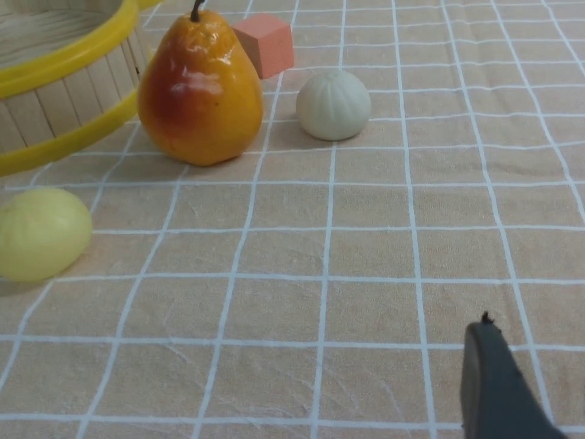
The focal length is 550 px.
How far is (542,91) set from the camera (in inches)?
15.71

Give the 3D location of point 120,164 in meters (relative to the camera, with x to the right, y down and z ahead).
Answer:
(-0.114, -0.036, 0.376)

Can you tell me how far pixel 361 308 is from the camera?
10.48 inches

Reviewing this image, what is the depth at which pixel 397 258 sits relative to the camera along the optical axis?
290 mm

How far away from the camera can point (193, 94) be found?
32.1 cm

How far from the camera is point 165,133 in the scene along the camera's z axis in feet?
1.109

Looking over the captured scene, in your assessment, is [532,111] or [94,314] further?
[532,111]

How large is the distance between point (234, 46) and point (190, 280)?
0.139 meters

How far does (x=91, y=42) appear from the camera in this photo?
0.369 meters

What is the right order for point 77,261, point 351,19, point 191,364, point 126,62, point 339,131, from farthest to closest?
point 351,19, point 126,62, point 339,131, point 77,261, point 191,364

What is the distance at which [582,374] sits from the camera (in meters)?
0.227

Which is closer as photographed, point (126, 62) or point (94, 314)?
point (94, 314)

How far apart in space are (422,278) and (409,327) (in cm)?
3.2

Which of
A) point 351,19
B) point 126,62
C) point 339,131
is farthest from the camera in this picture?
point 351,19

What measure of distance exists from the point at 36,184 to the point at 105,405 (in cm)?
18.3

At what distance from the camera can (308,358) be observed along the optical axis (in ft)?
0.813

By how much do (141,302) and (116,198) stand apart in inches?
3.60

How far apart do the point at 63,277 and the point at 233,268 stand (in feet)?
0.294

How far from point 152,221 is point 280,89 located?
16.6 centimetres

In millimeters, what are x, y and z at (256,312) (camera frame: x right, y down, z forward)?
(-17, 46, 271)

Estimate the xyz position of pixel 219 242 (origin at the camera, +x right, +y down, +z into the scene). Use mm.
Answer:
(-41, 13, 311)

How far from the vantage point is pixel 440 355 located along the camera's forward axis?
0.793 ft

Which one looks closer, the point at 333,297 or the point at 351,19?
the point at 333,297
